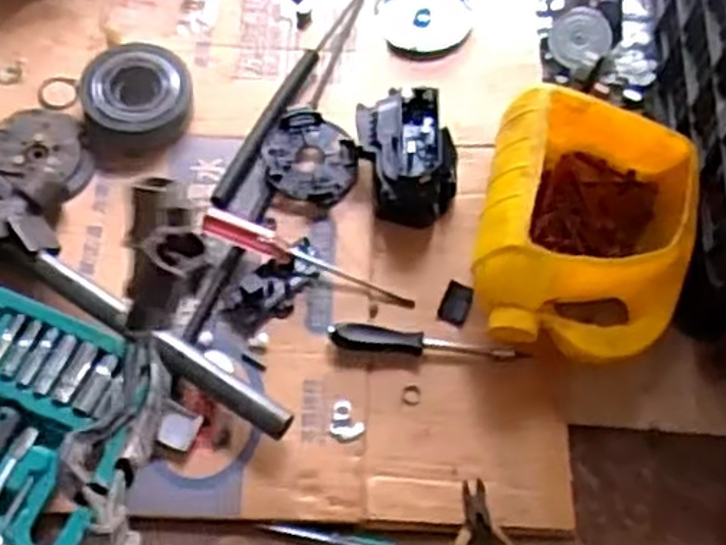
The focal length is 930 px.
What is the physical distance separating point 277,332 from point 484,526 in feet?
0.780

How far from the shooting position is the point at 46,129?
0.896 meters

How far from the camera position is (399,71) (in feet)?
3.189

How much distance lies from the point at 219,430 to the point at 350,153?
29.3 cm

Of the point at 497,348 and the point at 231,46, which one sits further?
the point at 231,46

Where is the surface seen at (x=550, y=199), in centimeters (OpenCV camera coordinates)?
(17.2, -6.6, 84.9)

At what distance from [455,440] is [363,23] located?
1.516 feet

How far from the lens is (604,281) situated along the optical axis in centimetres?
78.4

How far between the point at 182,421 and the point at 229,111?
327mm

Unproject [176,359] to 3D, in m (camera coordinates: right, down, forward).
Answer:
(-0.152, 0.071, 0.760)

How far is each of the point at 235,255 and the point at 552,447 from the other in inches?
12.78

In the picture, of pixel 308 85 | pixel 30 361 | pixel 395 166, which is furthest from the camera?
pixel 308 85

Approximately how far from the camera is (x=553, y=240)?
82.9 cm

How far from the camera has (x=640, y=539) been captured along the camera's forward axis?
2.520 feet

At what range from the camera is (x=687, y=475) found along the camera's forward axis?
2.601 feet

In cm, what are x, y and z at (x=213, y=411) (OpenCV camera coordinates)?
(-12.4, 11.6, 77.7)

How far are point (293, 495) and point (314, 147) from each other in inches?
13.05

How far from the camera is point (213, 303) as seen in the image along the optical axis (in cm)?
82.5

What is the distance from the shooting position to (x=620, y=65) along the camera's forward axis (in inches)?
38.49

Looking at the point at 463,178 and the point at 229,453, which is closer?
the point at 229,453

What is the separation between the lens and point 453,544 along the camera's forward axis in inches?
29.29

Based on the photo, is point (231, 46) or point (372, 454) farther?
point (231, 46)

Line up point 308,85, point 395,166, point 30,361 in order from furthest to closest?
point 308,85 → point 395,166 → point 30,361
